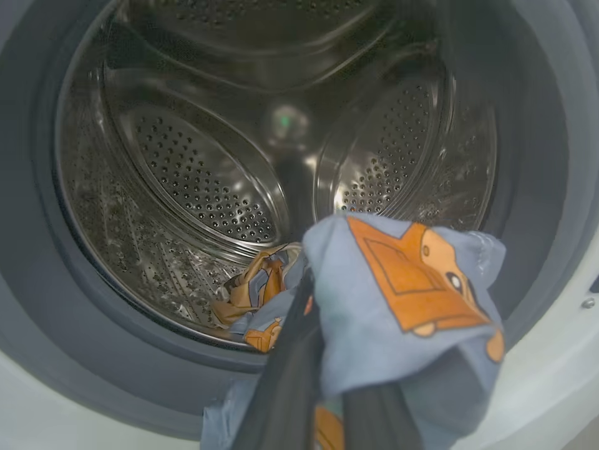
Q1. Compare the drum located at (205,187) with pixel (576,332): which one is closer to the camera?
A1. Pixel (576,332) is the nearer one.

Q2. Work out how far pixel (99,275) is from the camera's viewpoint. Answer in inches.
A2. Estimated at 9.3 inches.

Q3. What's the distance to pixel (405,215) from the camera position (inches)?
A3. Pixel (405,215) sits about 21.1 inches away.

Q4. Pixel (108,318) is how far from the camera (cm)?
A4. It's 22.6 centimeters away.

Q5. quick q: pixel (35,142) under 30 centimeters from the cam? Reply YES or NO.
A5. YES

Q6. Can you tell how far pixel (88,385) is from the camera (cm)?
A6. Looks like 18.4 centimeters.

